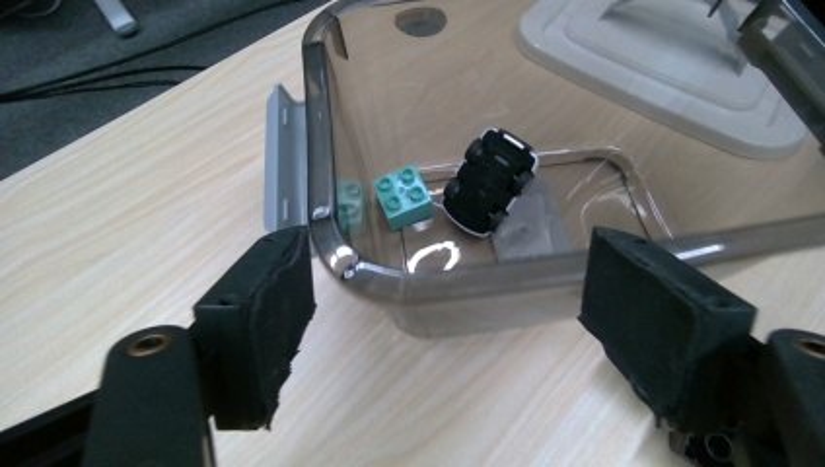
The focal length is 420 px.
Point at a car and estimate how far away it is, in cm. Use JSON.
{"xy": [491, 179], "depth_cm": 26.5}
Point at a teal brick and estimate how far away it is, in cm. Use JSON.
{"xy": [403, 195], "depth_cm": 28.0}
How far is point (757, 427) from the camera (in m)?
0.063
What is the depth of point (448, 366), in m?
0.249
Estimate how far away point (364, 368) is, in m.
0.250
